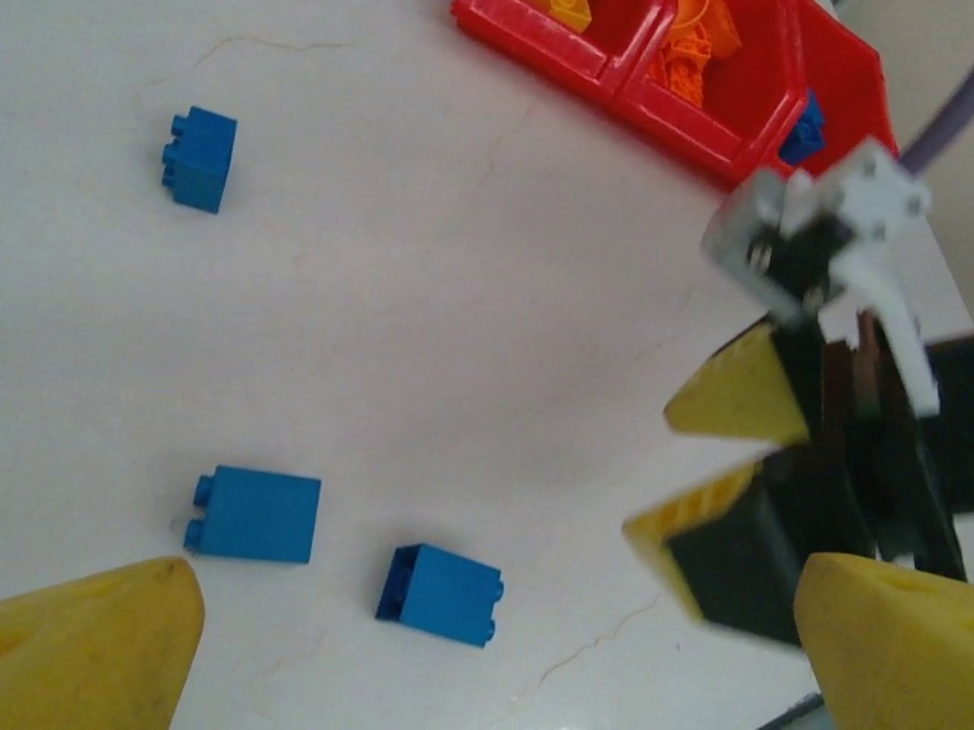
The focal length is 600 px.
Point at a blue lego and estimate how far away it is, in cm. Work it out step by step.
Pixel: (437, 592)
Opposite edges: (389, 578), (493, 606)
Span in the image = sqrt((493 - 389)^2 + (606 - 578)^2) = 108 px
Real span: about 4.6 cm
Distance from the camera = focal length * real span / span in the image = 600 * 4.6 / 108 = 25.6 cm
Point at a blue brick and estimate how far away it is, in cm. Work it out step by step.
Pixel: (198, 155)
Opposite edges: (184, 205), (209, 111)
Span in the image = sqrt((209 - 184)^2 + (205 - 111)^2) = 97 px
Real span: about 4.2 cm
Distance from the camera = focal length * real span / span in the image = 600 * 4.2 / 97 = 26.0 cm
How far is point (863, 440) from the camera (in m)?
0.167
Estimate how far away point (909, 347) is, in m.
0.169
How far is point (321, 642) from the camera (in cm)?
24.0
